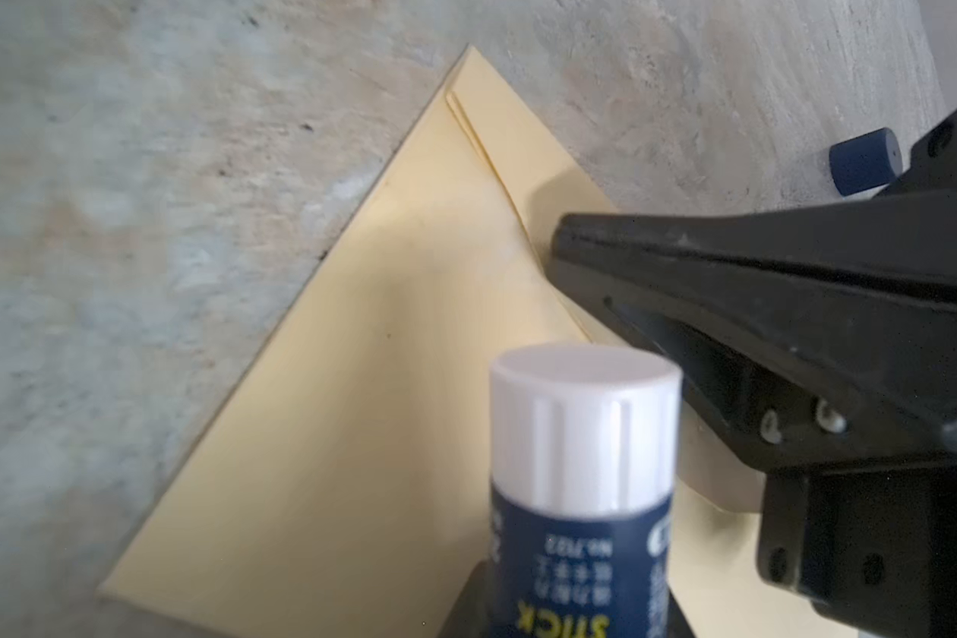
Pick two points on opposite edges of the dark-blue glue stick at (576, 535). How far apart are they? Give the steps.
Actual size ≈ 2.2 cm
Endpoints: (491, 531), (669, 540)
Size in the image = √((669 - 491)² + (540 - 531)²) = 178 px
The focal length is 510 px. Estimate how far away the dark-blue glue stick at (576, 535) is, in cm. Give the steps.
Depth = focal length × actual size / size in the image = 510 × 2.2 / 178 = 6.3 cm
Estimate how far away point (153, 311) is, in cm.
7.2
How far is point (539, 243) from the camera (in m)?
0.120
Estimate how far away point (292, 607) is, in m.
0.077
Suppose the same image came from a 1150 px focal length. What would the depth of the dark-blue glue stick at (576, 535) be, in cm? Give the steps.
Depth = focal length × actual size / size in the image = 1150 × 2.2 / 178 = 14.2 cm
